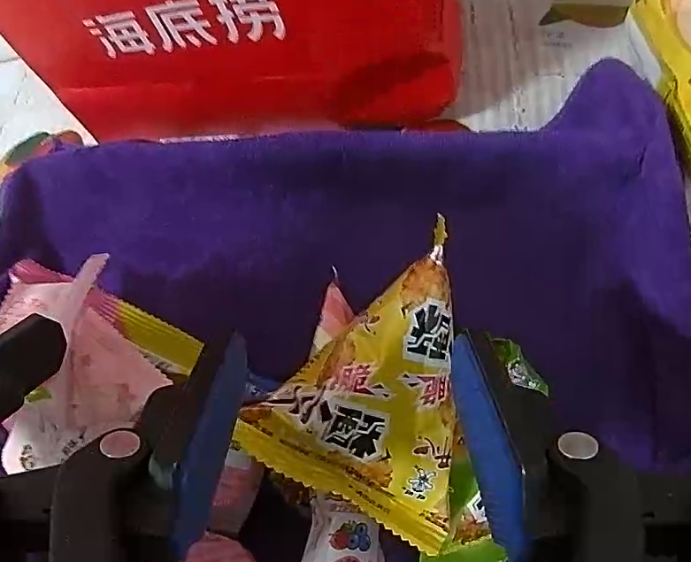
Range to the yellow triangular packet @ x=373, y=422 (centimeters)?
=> The camera is 14.0 centimeters from the yellow triangular packet @ x=373, y=422.
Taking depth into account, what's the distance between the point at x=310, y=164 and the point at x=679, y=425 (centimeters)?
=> I get 18.5 centimeters.
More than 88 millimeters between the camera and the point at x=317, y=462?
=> Yes.
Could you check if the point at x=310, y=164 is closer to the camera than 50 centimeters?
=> Yes.
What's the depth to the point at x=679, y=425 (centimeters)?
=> Approximately 16.3 centimeters.
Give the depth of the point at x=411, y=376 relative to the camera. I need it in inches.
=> It's roughly 5.5 inches from the lens.
